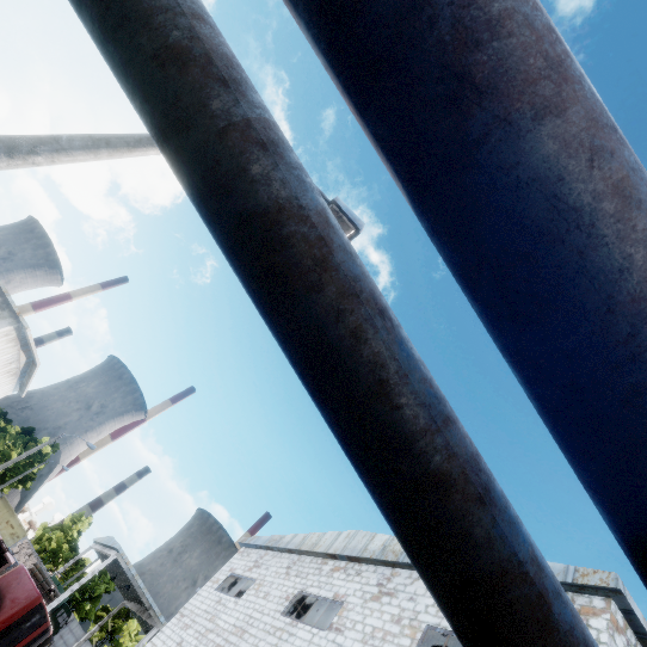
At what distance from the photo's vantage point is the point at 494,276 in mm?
1078

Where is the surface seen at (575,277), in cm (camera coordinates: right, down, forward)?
(64, -12, 96)

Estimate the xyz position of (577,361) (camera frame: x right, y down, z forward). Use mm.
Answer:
(680, 100, 1015)

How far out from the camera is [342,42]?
1.10 m

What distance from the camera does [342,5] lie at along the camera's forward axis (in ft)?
3.44

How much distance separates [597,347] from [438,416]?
2.83ft

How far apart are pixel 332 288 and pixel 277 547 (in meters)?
20.4

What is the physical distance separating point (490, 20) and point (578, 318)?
30.6 inches

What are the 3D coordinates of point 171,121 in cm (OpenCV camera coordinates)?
(-69, -92, 172)

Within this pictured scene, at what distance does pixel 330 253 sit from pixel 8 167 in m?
4.80

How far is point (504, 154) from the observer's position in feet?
3.12

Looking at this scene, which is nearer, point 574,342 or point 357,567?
point 574,342

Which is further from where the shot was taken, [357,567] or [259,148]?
[357,567]

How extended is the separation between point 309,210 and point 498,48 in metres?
0.96

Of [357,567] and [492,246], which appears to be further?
[357,567]

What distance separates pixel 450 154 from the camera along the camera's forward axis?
101 centimetres

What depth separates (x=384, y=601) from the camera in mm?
11939

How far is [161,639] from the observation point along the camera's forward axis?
17588mm

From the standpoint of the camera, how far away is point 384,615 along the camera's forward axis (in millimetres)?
11425

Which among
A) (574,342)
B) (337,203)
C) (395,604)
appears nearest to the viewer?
(574,342)

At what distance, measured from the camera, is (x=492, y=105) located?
94 centimetres

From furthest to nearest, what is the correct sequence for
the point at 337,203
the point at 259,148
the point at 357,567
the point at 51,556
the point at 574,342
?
the point at 51,556, the point at 357,567, the point at 337,203, the point at 259,148, the point at 574,342

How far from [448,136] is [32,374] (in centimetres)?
3692
